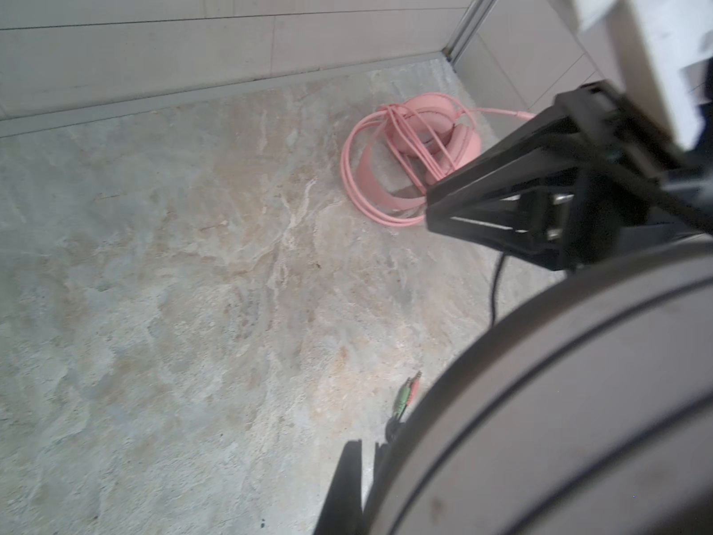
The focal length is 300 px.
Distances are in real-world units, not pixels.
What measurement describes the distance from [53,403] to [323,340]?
26.1 cm

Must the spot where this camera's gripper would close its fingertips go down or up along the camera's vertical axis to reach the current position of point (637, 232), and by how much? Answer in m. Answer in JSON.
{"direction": "up", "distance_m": 0.070}

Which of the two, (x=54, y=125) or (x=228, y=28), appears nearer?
(x=54, y=125)

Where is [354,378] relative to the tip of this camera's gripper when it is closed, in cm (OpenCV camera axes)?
(-0.4, 7.9, 28.6)

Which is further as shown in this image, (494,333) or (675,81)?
(675,81)

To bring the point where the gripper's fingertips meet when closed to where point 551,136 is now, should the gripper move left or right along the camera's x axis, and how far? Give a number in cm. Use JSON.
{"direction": "right", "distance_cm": 9.6}

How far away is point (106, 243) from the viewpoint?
33.6 centimetres

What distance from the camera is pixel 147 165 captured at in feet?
1.250

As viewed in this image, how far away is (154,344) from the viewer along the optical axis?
0.318m

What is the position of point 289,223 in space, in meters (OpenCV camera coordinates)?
(-0.093, -0.055, 0.421)

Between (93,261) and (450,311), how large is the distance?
0.457m

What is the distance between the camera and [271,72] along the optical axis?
519mm

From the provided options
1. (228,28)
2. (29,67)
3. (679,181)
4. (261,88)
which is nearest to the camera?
(679,181)

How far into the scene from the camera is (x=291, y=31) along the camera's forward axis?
0.482 meters

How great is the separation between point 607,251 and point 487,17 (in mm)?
740

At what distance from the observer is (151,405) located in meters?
0.299

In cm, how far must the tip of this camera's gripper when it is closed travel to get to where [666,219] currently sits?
14.8

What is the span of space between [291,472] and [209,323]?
18.0 centimetres

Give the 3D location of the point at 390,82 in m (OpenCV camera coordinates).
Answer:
(0.067, -0.335, 0.601)

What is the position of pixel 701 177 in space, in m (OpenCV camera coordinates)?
(0.130, -0.032, 0.112)

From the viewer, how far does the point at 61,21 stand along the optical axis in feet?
1.076

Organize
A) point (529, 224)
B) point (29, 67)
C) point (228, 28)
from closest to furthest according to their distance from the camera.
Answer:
point (529, 224) → point (29, 67) → point (228, 28)

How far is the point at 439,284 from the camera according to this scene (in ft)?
1.559

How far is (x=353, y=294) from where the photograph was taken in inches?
16.41

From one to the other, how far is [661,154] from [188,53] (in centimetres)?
51.3

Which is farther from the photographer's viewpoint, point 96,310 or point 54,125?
point 54,125

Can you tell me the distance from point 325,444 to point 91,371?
24.8 cm
